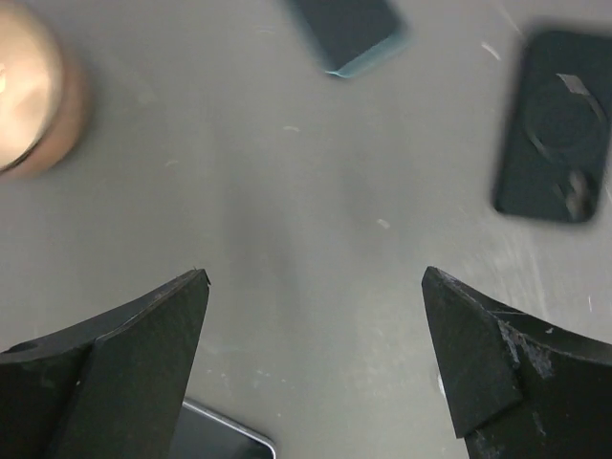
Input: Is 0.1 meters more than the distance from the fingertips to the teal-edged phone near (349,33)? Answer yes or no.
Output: no
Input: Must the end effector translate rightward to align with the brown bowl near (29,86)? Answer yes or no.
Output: no
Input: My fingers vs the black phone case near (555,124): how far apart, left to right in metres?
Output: right by 0.180 meters
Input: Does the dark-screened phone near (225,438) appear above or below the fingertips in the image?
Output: below
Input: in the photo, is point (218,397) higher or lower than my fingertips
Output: lower
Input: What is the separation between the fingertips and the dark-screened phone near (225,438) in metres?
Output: approx. 0.229 meters
